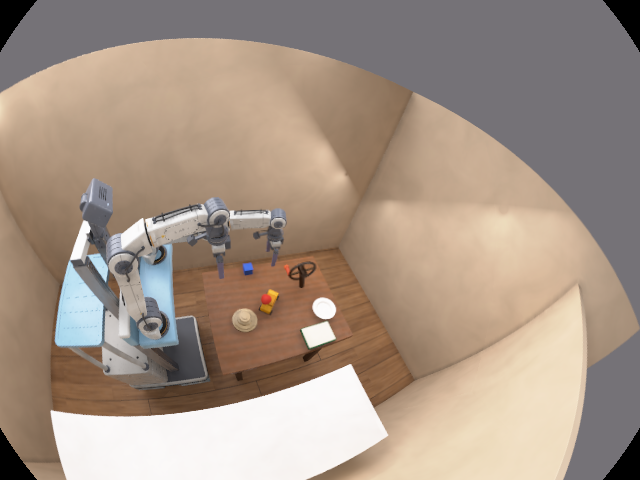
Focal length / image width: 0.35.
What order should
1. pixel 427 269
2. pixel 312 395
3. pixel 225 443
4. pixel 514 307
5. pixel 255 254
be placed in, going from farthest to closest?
pixel 255 254 → pixel 427 269 → pixel 514 307 → pixel 312 395 → pixel 225 443

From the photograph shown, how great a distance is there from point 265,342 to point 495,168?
1.815 m

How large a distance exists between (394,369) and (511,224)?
5.799 ft

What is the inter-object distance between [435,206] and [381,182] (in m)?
0.676

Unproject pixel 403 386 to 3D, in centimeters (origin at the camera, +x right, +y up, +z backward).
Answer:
(86.0, -151.0, -185.0)

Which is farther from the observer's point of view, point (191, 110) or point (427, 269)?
point (427, 269)

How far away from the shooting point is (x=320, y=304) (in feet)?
4.520

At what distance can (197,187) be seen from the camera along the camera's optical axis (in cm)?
151.2

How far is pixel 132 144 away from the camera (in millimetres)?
1011

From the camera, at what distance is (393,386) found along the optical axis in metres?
1.834

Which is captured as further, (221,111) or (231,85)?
(221,111)

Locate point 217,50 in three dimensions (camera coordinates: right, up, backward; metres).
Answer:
(-0.592, 1.094, -0.865)

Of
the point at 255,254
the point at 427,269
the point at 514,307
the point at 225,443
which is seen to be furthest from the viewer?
the point at 255,254

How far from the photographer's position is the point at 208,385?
1416 mm

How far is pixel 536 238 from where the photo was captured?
0.933 m

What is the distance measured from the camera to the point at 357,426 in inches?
24.01

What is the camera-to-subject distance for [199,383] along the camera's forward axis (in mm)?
1398

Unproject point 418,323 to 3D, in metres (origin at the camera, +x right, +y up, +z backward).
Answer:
(0.940, -0.797, -1.891)

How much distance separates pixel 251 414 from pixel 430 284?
1696 mm

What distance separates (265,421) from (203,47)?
1.785 meters

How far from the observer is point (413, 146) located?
172.7 centimetres

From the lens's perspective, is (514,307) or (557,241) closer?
(557,241)

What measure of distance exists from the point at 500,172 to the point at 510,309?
3.092ft
